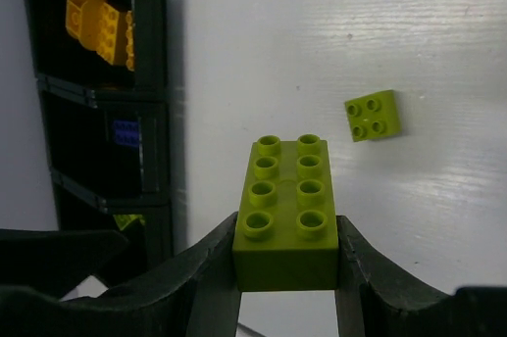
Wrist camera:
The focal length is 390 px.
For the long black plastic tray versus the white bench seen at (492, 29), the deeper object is the long black plastic tray.
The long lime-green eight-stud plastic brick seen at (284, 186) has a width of 0.032 meters.
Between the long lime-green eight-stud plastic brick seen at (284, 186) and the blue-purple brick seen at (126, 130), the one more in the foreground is the long lime-green eight-stud plastic brick.
